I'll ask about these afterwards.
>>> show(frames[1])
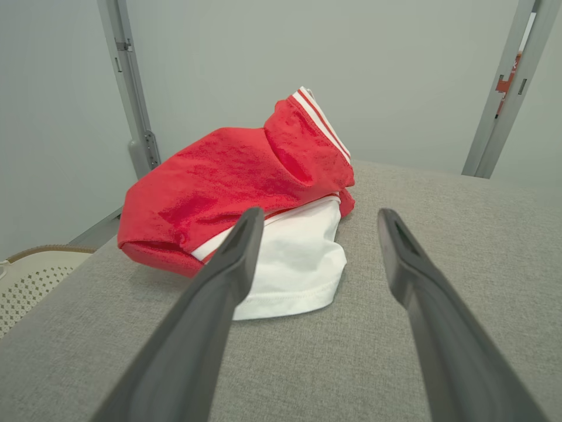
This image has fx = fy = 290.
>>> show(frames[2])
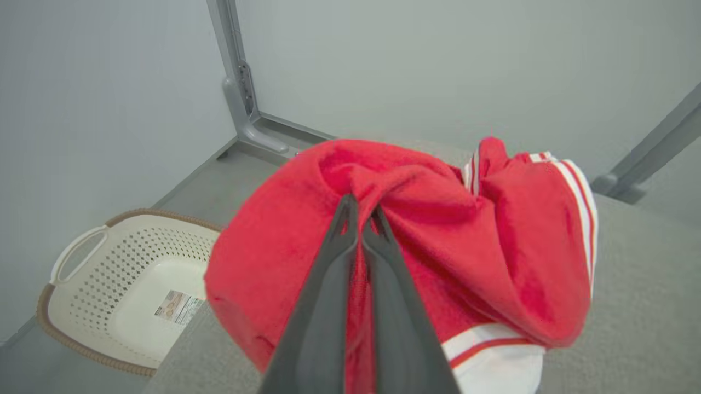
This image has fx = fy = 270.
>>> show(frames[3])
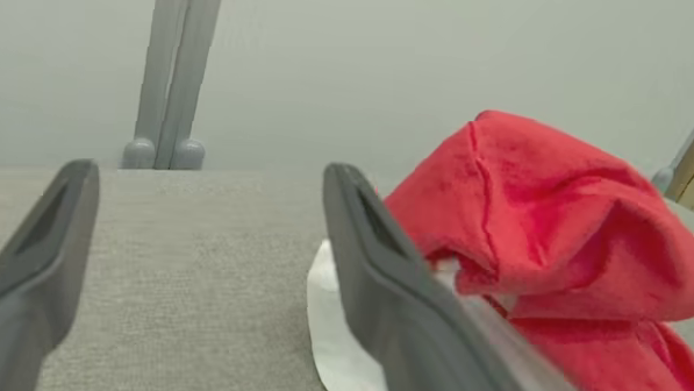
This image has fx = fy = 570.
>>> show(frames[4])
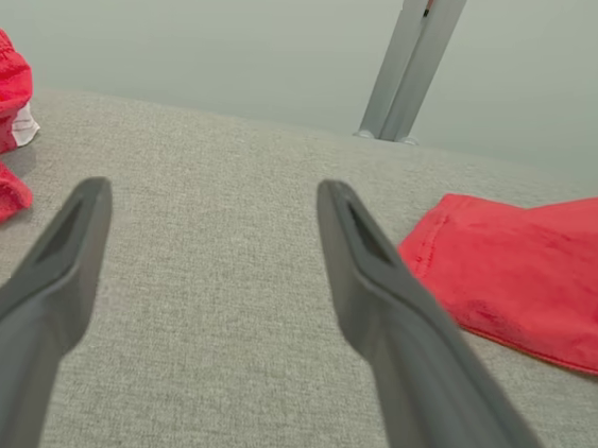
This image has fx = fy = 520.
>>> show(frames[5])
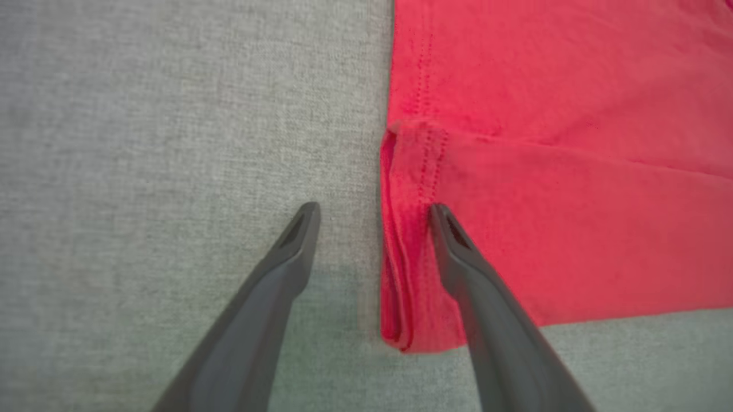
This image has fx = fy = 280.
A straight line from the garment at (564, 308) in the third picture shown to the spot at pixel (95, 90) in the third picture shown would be five hundred forty-one millimetres long.
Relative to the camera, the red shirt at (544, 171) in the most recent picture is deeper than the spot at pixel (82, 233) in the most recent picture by thirty-seven millimetres.
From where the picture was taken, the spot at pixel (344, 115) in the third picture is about eight hundred eighteen millimetres away.
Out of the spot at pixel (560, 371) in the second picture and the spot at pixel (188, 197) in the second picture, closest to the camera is the spot at pixel (560, 371) in the second picture.
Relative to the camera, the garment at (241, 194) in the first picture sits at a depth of two hundred fifty-eight millimetres.
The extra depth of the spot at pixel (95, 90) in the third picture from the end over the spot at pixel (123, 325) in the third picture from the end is three hundred fifty-six millimetres.
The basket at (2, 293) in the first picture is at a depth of five hundred sixty-seven millimetres.
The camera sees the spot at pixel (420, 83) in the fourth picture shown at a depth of seven hundred fifty-three millimetres.
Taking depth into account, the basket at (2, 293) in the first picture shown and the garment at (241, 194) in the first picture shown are five hundred ninety-nine millimetres apart.
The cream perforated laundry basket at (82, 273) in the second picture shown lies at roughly four hundred forty-two millimetres from the camera.
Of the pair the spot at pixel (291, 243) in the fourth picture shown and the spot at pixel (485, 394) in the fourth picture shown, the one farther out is the spot at pixel (291, 243) in the fourth picture shown.
